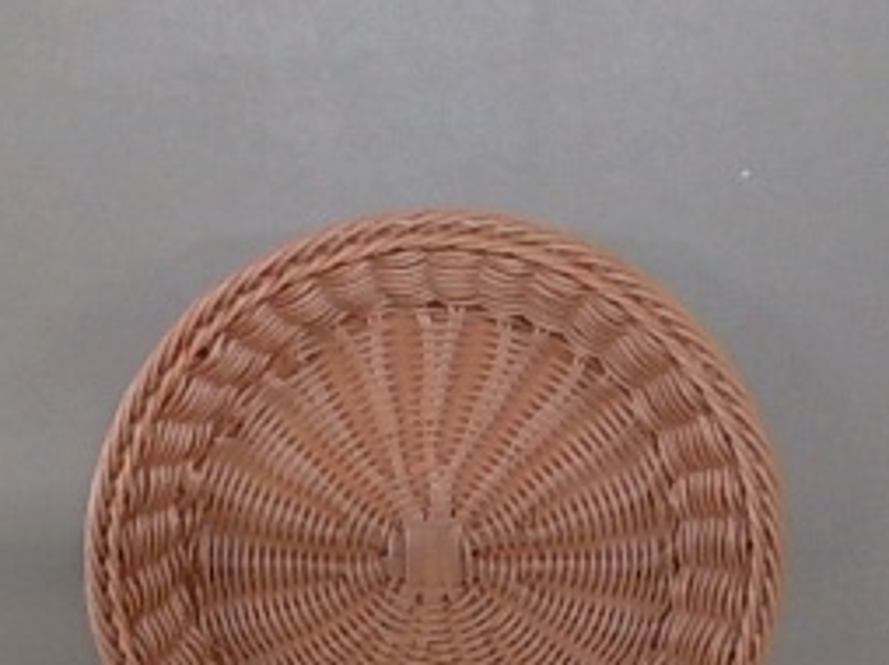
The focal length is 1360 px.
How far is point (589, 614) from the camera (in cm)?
61.7
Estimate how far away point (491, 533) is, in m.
0.611
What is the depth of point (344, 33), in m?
0.576
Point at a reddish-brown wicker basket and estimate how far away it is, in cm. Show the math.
Pixel: (439, 537)
Edges: (89, 549), (782, 549)
Apparent size = 782 - 89 = 693 px
Real size ≈ 29.0 cm
Depth = focal length · real size / apparent size = 1360 · 29.0 / 693 = 56.9 cm
